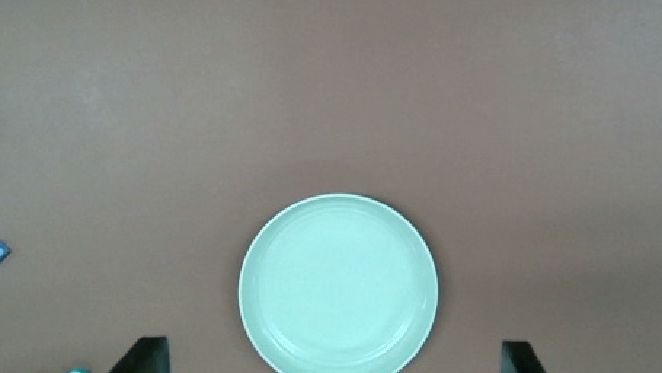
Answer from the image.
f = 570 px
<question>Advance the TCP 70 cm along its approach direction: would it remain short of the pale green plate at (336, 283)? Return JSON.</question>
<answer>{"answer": false}</answer>
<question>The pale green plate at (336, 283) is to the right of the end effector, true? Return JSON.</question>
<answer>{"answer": false}</answer>
